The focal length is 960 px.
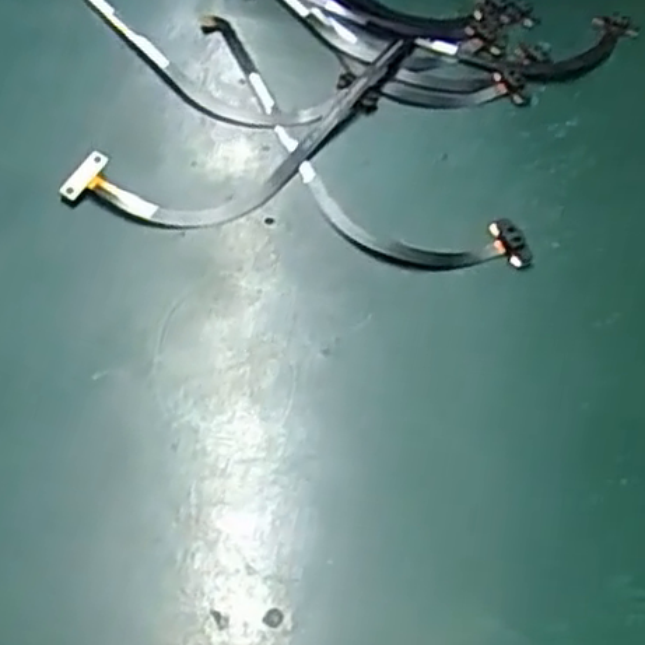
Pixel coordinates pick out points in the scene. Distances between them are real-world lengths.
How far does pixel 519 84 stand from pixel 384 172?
0.04 metres

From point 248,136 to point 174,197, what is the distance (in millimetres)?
22

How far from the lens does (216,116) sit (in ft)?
0.63

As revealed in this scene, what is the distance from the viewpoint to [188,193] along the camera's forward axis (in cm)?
17.9

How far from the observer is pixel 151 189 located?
17.6 centimetres

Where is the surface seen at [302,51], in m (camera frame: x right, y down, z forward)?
(-0.004, -0.058, 0.203)

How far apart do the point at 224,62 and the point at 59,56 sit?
0.113ft

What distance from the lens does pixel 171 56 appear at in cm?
19.9

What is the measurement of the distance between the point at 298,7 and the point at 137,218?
6.9cm

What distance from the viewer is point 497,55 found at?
0.679 feet

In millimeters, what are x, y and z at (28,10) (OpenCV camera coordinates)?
(-64, -69, 206)

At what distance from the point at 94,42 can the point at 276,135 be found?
4.6 centimetres

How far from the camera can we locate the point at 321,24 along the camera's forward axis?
0.21m

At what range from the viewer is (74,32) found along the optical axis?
0.660ft

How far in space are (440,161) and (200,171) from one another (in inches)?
1.89

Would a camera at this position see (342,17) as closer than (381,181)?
No

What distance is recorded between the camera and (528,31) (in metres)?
0.21

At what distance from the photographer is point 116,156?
182 mm

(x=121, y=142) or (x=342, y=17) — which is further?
(x=342, y=17)

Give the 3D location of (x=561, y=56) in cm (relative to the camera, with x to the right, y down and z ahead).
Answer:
(5.2, -5.8, 20.8)
